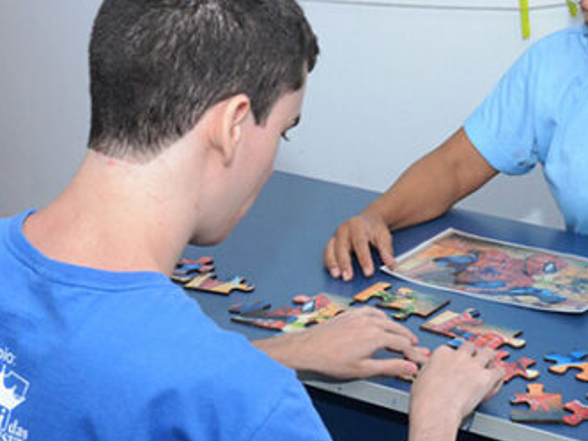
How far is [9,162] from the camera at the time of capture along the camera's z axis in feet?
15.6

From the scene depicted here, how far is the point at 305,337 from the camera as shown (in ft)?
5.74

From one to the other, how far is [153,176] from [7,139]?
11.9 feet

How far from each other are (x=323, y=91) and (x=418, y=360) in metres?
2.21

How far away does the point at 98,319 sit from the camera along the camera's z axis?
1159mm

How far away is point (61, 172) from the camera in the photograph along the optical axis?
4585mm

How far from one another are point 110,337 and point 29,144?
363 cm

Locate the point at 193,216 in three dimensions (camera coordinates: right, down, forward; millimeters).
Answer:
(-104, -4, 1279)

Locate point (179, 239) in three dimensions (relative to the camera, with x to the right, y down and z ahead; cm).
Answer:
(-12, 2, 128)

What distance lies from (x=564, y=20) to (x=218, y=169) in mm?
2223

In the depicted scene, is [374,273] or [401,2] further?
[401,2]

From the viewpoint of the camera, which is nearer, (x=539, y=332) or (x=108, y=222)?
(x=108, y=222)

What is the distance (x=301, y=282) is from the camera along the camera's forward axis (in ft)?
6.82

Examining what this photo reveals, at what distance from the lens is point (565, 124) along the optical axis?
2428mm

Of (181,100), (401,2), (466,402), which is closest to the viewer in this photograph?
(181,100)

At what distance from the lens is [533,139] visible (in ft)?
8.27

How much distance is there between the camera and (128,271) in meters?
1.20

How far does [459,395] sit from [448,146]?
104 cm

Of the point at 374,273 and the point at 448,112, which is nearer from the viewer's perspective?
the point at 374,273

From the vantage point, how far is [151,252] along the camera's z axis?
125 centimetres

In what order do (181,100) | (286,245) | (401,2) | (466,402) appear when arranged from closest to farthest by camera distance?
(181,100) < (466,402) < (286,245) < (401,2)

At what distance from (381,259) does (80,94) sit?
97.9 inches

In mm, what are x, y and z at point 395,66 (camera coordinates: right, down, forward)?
(308, -466, 3649)
